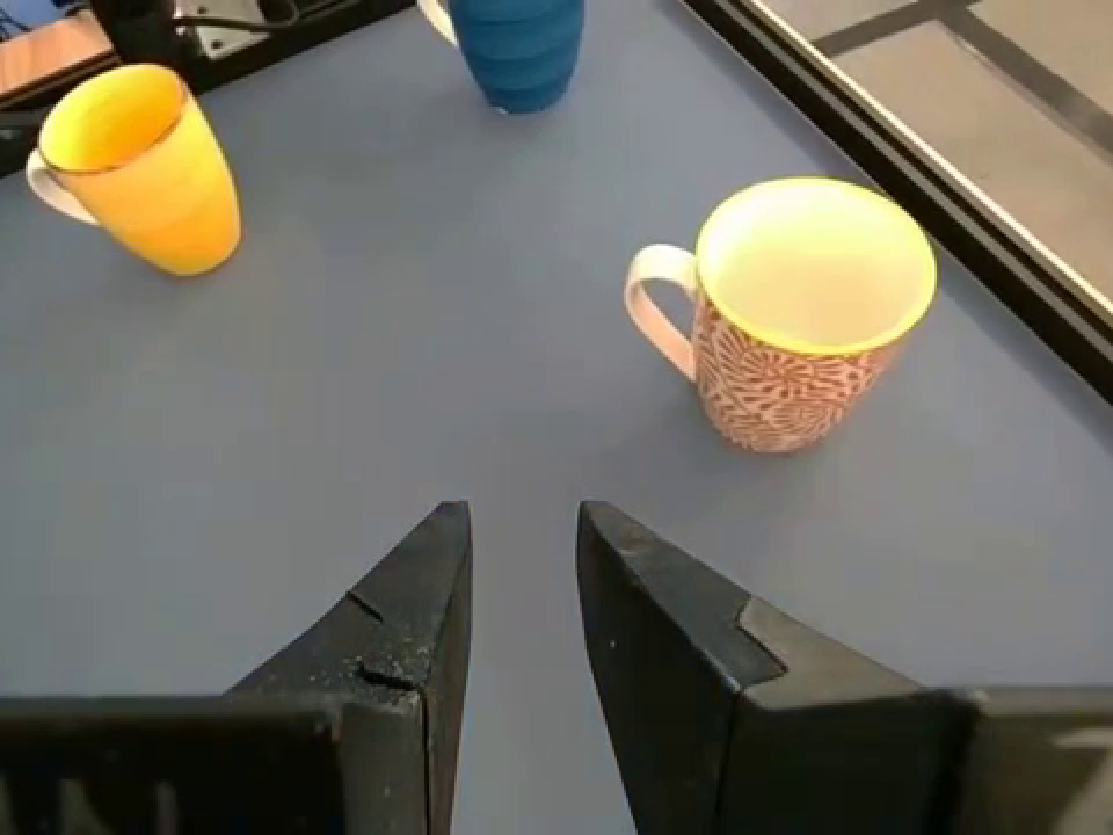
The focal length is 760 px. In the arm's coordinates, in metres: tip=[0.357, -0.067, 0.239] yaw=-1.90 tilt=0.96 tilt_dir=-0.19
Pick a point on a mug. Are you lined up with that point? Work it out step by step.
Mug: pixel (805, 277)
Where the gripper would land if it went straight down: (618, 785)
Gap right in the image ≈ 0.093 m
Gap up in the image ≈ 0.161 m
Image right, in the arm's axes = (cos(yaw), sin(yaw)) = (cos(-1.90), sin(-1.90)) = (-0.323, -0.946)
Image up, in the arm's axes = (-sin(yaw), cos(yaw)) = (0.946, -0.323)
Move = gap right · image right + gap up · image up = 0.093 · (-0.323, -0.946) + 0.161 · (0.946, -0.323) = (0.122, -0.140) m
New position = tip + move = (0.357, -0.067) + (0.122, -0.140) = (0.479, -0.207) m
Length of the move = √(0.122² + (-0.140)²) = 0.186 m
Lined up (within 0.02 m)? 0.186 ≥ 0.02, so no
